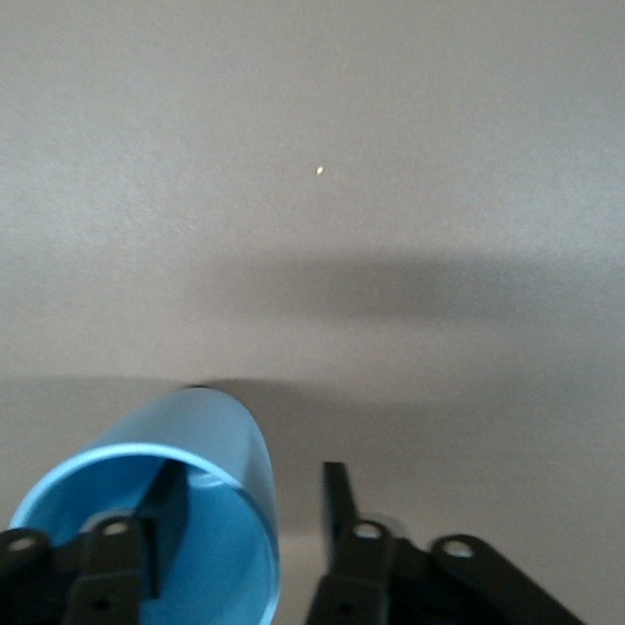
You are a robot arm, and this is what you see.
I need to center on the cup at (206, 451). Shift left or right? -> Looks like left.
